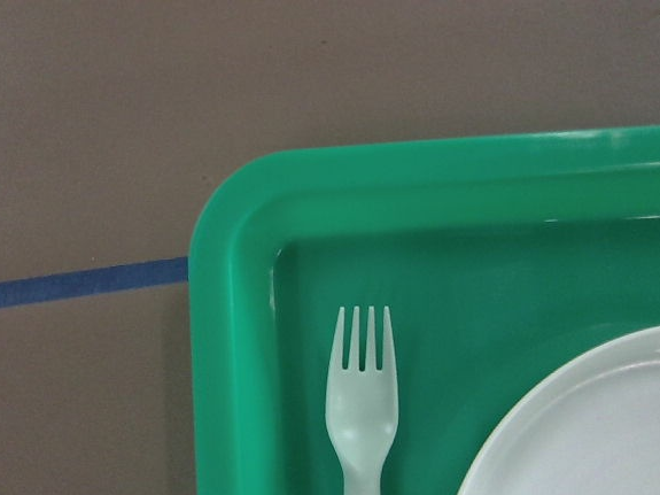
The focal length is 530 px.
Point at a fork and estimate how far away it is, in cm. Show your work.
Location: (360, 412)
Edge pixels: (327, 428), (396, 428)
Apparent span = 396 − 327 = 69 px
Actual span ≈ 2.4 cm
Distance from the camera = focal length × actual span / apparent span = 530 × 2.4 / 69 = 18.4 cm
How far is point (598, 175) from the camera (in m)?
0.172
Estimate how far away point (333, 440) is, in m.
0.187
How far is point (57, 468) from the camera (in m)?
0.200
